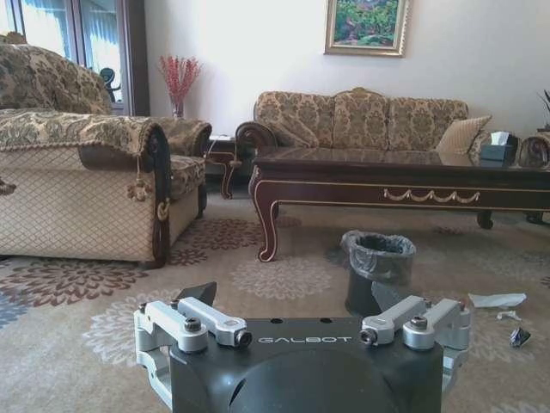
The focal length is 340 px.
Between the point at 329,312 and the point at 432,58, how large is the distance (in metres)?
3.16

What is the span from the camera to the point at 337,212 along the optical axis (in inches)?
103.07

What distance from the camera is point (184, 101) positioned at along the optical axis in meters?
3.48

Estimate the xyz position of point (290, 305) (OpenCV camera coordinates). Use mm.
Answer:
(49, 357, 1280)

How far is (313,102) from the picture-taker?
3226 mm

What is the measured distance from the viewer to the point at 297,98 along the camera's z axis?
10.578 ft

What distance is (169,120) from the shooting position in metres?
2.18

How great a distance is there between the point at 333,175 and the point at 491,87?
2.89m

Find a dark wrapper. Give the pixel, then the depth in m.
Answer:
(518,337), 1.055 m

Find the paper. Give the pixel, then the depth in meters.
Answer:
(496, 300), 1.299 meters

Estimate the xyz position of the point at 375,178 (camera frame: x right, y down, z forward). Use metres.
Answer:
(0.454, -0.146, 1.555)

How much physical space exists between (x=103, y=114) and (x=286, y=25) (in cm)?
219.6

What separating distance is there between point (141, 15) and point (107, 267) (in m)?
2.74

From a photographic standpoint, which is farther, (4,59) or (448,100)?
(448,100)

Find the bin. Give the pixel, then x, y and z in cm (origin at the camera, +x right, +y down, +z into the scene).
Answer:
(378, 271), at (33.7, 20.3, 112.6)

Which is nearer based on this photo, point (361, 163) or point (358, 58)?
point (361, 163)

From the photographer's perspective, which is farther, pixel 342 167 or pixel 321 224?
pixel 321 224

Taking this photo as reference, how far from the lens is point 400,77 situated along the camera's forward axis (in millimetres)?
3416

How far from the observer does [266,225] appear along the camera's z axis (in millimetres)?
1623

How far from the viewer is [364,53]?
3361mm
